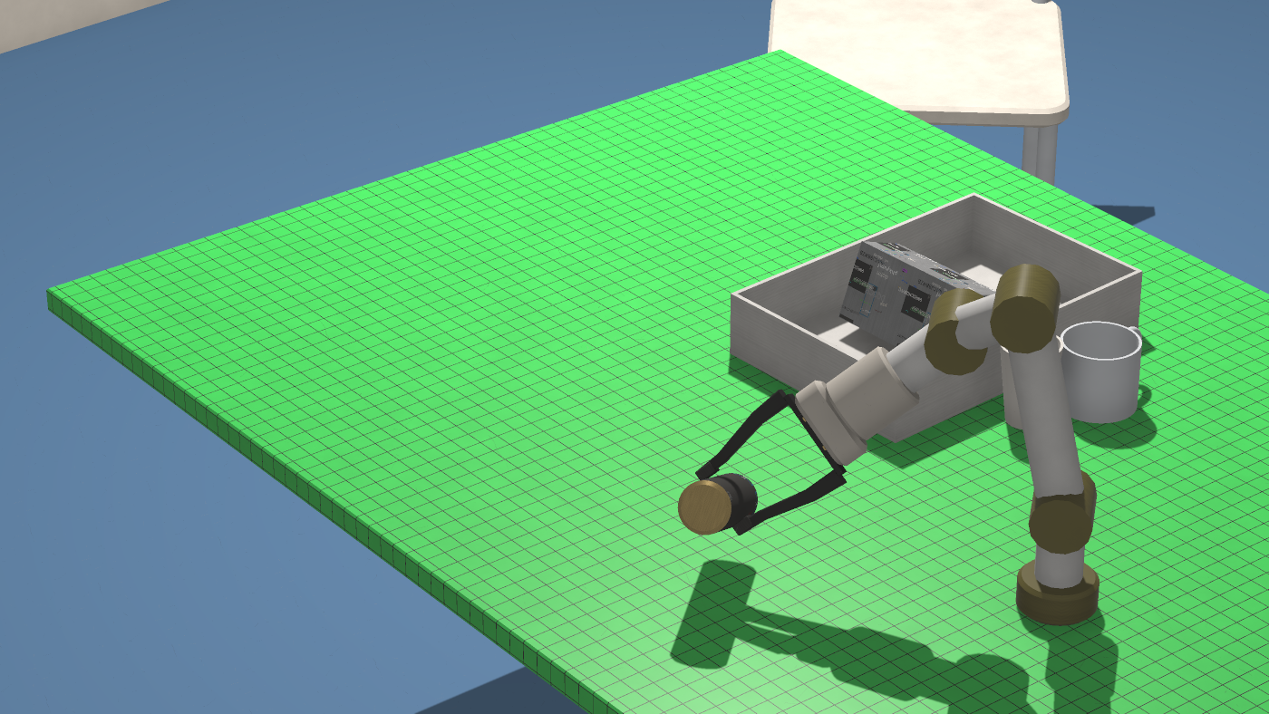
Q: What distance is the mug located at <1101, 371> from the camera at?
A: Roughly 3.75 m.
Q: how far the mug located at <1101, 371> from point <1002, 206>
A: Roughly 0.38 m.
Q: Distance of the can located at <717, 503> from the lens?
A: Roughly 3.41 m.
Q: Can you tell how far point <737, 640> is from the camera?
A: Roughly 3.42 m.
